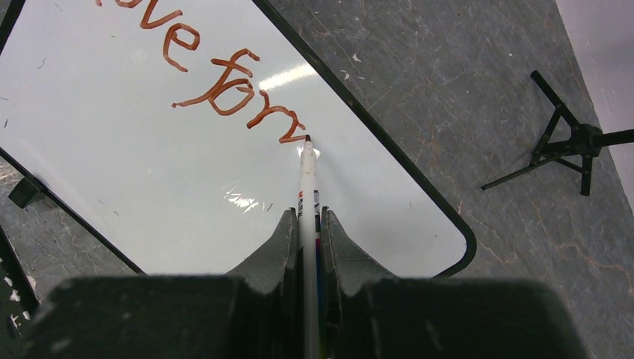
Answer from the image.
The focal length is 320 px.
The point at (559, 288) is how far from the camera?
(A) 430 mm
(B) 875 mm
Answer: A
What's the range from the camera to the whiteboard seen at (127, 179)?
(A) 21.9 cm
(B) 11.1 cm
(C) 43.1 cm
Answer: A
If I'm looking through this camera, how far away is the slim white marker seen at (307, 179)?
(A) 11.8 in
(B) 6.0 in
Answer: B
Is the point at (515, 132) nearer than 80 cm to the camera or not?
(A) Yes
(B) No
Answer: A
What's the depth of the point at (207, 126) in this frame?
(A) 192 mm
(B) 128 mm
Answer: A
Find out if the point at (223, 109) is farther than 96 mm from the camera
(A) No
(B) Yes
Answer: B
